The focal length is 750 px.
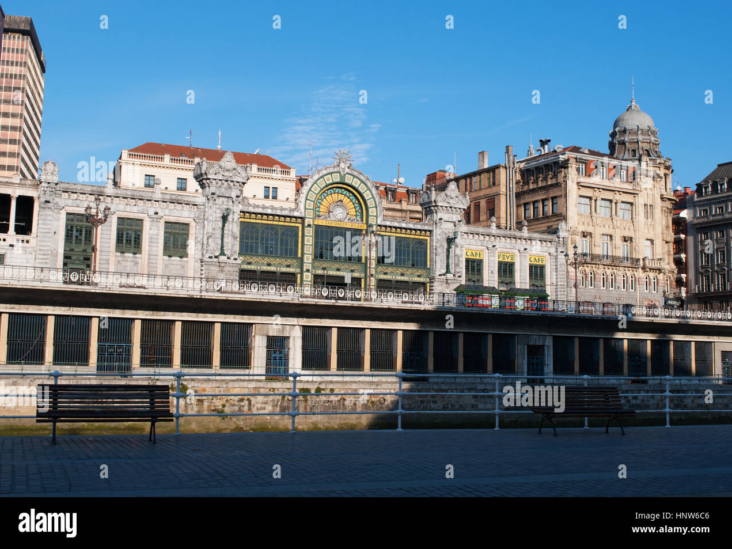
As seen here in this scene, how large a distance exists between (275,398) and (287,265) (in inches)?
631

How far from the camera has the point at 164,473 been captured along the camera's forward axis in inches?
427

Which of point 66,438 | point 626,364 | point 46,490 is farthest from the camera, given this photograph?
point 626,364

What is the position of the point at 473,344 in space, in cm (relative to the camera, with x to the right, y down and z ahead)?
(786, 511, 5512)

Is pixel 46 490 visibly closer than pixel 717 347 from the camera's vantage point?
Yes

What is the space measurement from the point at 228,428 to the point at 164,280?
1765 cm

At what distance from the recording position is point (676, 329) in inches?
2461

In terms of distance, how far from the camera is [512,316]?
2184 inches

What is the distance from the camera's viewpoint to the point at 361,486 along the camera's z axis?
10.2 m

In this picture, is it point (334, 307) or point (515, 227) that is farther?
point (515, 227)

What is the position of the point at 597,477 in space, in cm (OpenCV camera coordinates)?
(355, 311, 1151)

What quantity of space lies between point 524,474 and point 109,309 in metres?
38.1

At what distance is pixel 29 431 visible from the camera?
32524 mm

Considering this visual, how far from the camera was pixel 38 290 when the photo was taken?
140 feet

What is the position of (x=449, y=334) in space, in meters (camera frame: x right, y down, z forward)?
(6.06, 4.39, 54.52)

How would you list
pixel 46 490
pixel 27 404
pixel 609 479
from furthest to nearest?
pixel 27 404 > pixel 609 479 > pixel 46 490

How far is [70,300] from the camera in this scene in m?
44.1

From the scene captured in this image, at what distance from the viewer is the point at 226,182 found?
5507cm

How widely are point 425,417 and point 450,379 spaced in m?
5.90

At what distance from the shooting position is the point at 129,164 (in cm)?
7837

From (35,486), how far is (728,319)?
216 feet
